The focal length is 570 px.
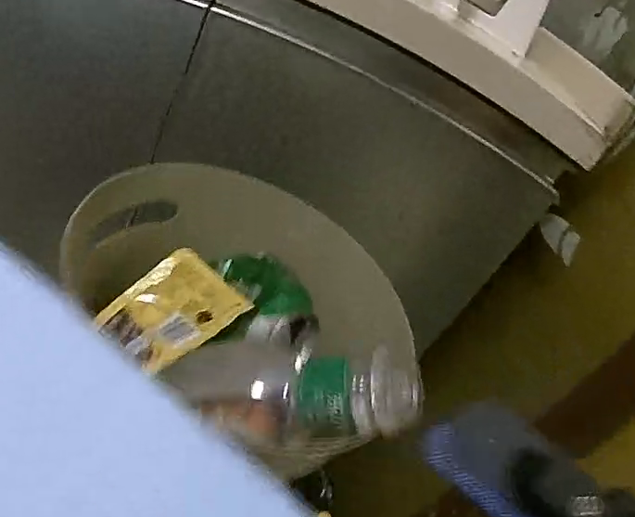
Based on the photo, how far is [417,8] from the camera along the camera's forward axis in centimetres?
44.4

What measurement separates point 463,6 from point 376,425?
1.613 ft

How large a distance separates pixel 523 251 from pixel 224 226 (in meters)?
0.363

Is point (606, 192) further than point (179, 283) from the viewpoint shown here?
Yes

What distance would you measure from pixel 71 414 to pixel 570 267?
1.589 ft

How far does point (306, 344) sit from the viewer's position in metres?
0.324

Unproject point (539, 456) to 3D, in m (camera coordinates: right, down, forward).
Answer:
(0.058, 0.044, 0.129)

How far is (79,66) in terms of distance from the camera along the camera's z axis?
475 millimetres

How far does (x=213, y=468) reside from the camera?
18.7 centimetres

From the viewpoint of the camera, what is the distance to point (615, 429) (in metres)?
0.414

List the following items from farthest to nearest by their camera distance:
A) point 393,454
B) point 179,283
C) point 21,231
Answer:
1. point 393,454
2. point 21,231
3. point 179,283

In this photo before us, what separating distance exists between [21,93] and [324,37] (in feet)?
0.938

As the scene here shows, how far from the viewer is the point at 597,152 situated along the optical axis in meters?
0.495

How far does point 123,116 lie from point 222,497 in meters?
0.417

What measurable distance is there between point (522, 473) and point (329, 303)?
27.0cm

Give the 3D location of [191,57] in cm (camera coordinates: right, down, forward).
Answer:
(-9.9, -18.2, 47.9)

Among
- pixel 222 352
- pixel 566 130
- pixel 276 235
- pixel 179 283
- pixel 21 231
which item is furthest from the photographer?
pixel 21 231

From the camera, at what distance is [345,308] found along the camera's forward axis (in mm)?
388

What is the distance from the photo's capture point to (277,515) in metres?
0.189

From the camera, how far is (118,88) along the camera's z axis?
0.490 metres

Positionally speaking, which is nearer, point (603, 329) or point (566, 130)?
point (603, 329)

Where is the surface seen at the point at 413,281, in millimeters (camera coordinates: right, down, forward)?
(104, 21, 609)

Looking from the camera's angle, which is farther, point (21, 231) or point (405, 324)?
point (21, 231)
